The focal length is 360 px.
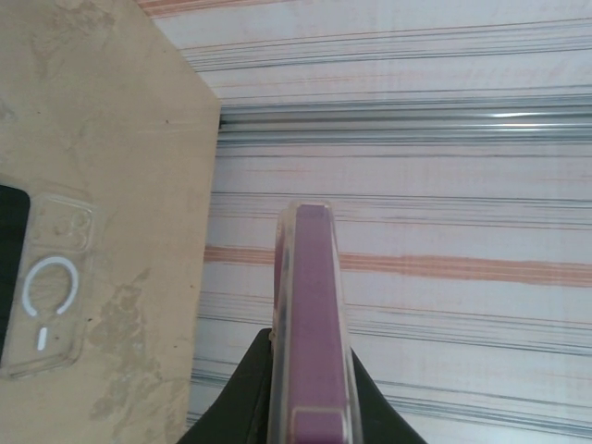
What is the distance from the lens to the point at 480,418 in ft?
1.818

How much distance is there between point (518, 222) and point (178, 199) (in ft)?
1.780

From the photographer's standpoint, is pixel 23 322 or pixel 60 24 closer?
pixel 23 322

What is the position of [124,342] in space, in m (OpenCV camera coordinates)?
(-0.198, 0.145, 0.422)

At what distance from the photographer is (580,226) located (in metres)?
0.568

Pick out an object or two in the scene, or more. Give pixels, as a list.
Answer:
- clear case [55,319]

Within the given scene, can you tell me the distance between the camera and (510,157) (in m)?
0.605

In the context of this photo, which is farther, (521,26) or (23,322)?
(521,26)

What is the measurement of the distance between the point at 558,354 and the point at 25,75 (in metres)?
0.751

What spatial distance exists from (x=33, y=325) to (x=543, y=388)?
0.672m

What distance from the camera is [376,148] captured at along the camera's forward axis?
65.4 centimetres

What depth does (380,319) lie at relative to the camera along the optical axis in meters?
0.607

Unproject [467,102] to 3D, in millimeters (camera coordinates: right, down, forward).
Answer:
(288, -193, 587)

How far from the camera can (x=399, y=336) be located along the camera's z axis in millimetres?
597

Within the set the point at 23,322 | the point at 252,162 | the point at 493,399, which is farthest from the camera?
the point at 252,162

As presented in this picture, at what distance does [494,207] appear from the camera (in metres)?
0.598

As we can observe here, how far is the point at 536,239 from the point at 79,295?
64.9 centimetres

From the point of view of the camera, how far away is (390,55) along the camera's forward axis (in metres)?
0.491
